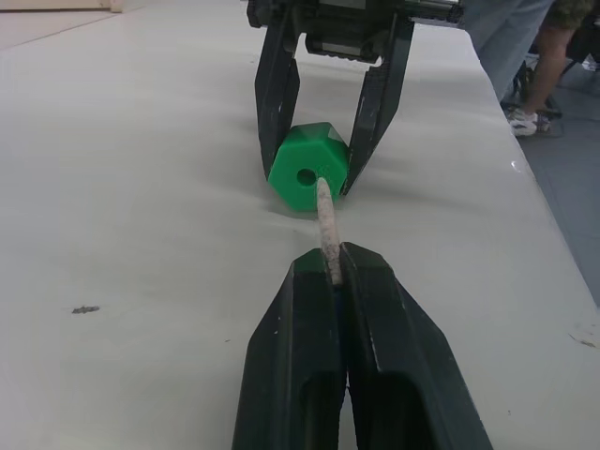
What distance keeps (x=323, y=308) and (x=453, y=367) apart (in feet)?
0.078

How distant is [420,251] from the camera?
5.54 inches

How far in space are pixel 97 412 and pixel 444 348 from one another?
0.084 metres

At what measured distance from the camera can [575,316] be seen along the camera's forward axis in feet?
0.403

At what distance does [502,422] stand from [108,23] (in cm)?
48.4

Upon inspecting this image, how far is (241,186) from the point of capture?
0.165m

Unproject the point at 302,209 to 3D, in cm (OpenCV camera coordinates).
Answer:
(0.1, -0.6, 15.1)

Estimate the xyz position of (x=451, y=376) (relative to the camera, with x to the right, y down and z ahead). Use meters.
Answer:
(0.025, 0.025, 0.060)

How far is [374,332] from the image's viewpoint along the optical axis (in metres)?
0.063

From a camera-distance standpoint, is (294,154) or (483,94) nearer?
(294,154)

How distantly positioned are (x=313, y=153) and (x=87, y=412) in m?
0.104

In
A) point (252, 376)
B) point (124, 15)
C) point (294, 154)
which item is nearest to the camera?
point (252, 376)

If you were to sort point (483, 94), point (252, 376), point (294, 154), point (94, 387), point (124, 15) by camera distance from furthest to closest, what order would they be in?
point (124, 15) > point (483, 94) > point (294, 154) > point (94, 387) > point (252, 376)

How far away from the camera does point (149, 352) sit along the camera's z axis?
0.103 meters

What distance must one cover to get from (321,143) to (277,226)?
3.6 cm

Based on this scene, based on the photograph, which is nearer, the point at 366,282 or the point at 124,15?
the point at 366,282

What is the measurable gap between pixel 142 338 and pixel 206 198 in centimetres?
6.8

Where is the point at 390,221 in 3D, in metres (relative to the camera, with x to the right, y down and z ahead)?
(0.037, -0.001, 0.153)

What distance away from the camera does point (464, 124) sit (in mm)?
240

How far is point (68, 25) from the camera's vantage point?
36.9cm

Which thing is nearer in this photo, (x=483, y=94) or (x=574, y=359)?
(x=574, y=359)

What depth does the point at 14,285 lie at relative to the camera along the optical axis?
0.118 metres

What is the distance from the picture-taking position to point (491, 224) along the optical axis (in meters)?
0.159
